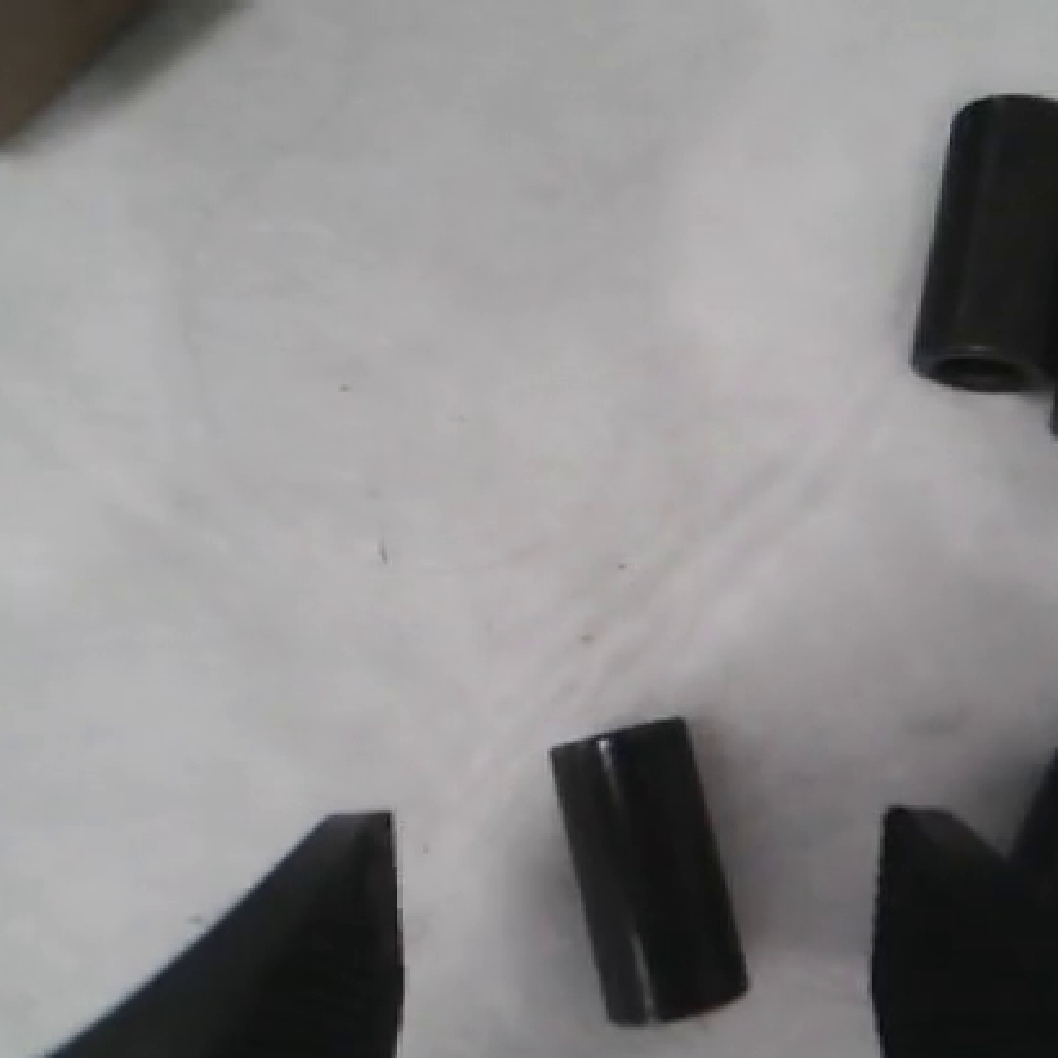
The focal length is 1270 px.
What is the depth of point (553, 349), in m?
0.174
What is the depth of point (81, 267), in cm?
17.9
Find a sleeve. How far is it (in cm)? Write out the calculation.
Pixel: (648, 891)
Edges: (617, 732), (682, 1017)
Size in pixels = sqrt((682 - 617)**2 + (1017 - 732)**2) = 292 px
Physical size ~ 3.3 cm
Distance = focal length * physical size / size in pixels = 1270 * 3.3 / 292 = 14.4 cm
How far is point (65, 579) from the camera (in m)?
0.173
